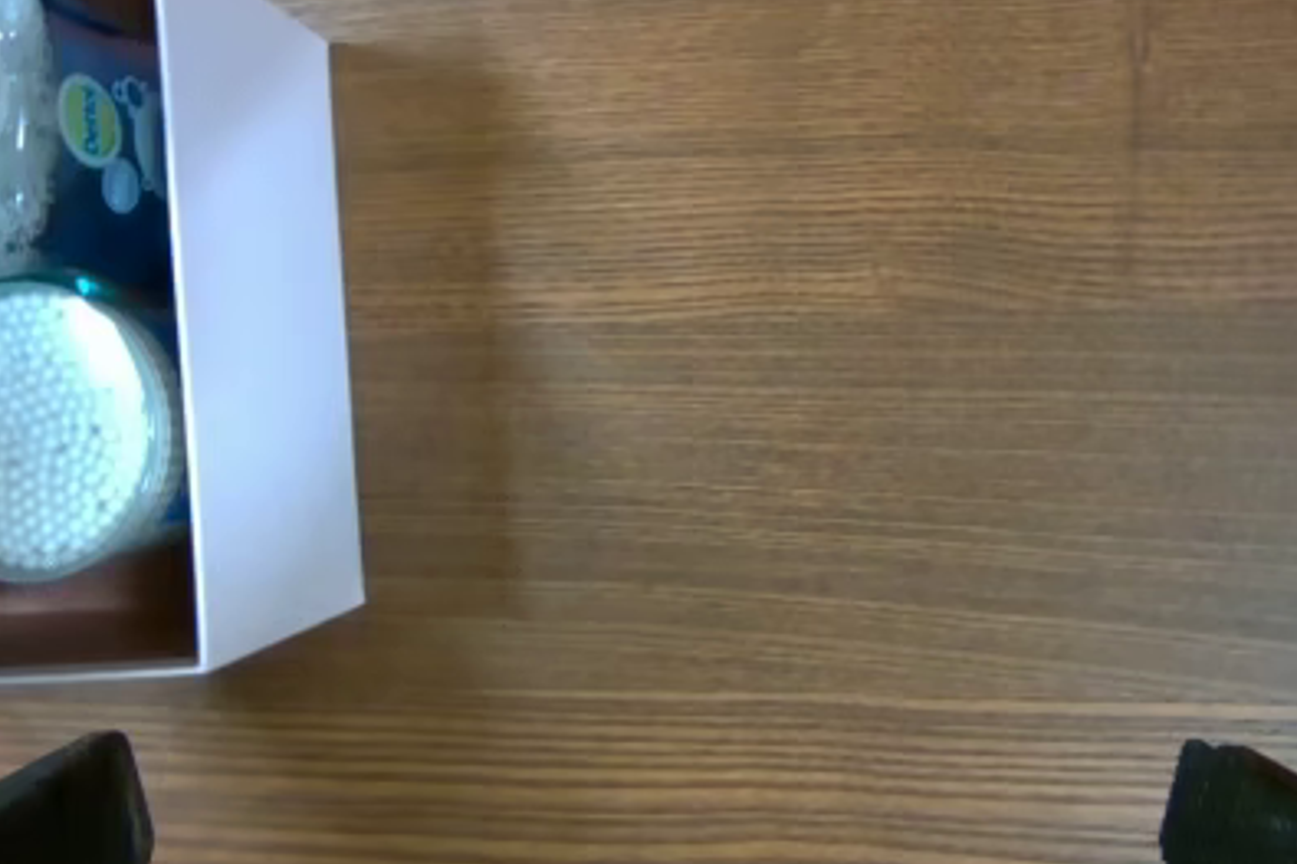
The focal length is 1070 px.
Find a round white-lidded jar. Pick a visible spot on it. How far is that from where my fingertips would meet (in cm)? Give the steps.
Where the fingertips would meet: pixel (680, 789), depth: about 9.5 cm
Round white-lidded jar: pixel (41, 464), depth: about 28.5 cm
Ahead = object depth - fingertip depth = 28.5 - 9.5 = 19.0 cm
Right of the fingertips: about -17.2 cm
Down from the fingertips: about -1.7 cm
Distance = sqrt(ahead^2 + right^2 + down^2) = sqrt(19.0^2 + (-17.2)^2 + (-1.7)^2) = 25.7 cm
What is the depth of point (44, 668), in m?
0.27
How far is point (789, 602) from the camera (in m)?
0.34
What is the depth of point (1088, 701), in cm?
32.2
